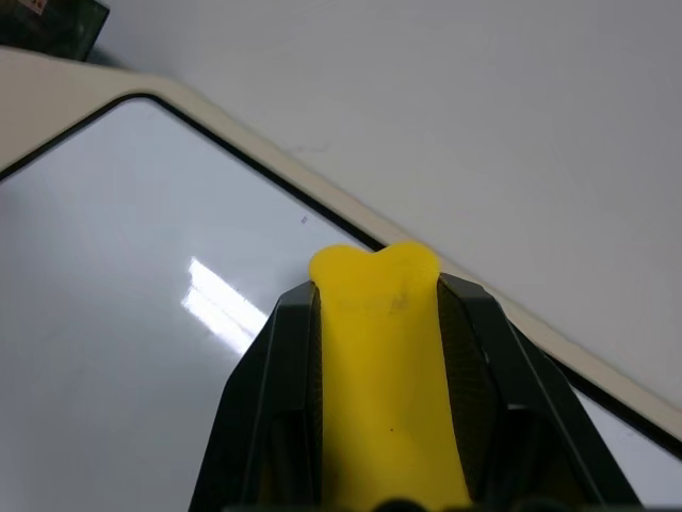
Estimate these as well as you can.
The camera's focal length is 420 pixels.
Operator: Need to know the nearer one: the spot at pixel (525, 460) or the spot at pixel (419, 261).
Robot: the spot at pixel (525, 460)
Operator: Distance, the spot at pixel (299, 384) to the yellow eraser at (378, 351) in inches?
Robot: 1.3 inches
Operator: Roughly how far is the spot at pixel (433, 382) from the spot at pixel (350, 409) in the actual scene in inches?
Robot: 0.7 inches
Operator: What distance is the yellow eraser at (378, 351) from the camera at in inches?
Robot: 3.7 inches
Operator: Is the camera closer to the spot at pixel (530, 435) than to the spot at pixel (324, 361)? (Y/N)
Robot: Y
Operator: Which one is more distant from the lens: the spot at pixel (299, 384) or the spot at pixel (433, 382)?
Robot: the spot at pixel (433, 382)
